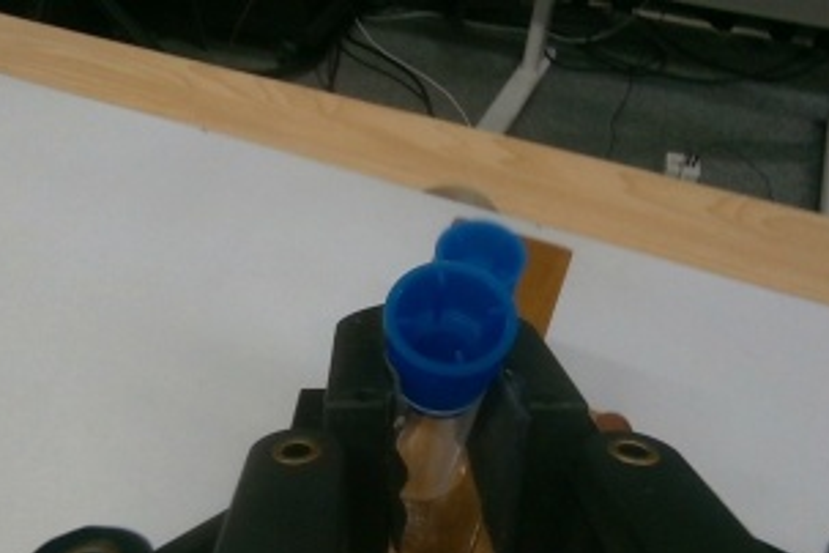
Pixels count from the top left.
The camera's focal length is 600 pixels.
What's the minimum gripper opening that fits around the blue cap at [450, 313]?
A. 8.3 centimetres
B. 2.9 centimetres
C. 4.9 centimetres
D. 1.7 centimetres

D.

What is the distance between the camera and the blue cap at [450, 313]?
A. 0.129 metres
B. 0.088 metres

B.

